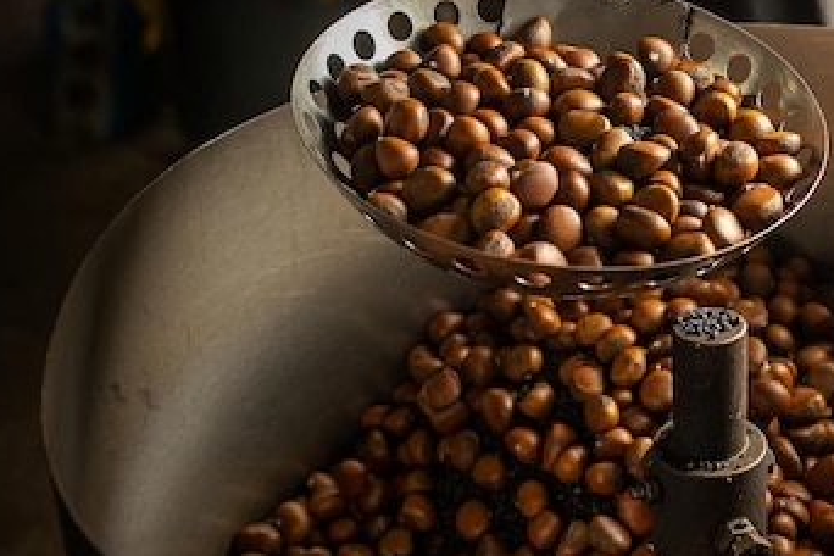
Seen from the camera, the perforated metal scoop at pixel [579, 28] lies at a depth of 152.8 centimetres.
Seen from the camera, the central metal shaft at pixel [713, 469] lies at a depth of 139.6 centimetres.
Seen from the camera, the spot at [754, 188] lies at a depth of 143.2 centimetres.
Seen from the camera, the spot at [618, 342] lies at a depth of 158.4 centimetres.
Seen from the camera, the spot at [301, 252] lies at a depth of 156.4 centimetres.
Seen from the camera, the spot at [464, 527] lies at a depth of 156.9 centimetres.
